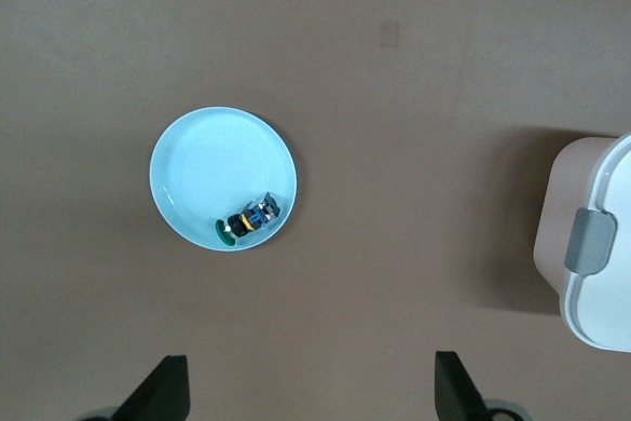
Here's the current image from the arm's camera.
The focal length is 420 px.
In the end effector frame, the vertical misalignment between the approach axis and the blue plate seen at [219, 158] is nine centimetres up.
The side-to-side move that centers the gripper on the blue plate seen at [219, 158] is fifteen centimetres left.
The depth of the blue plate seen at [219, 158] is fifty-four centimetres.
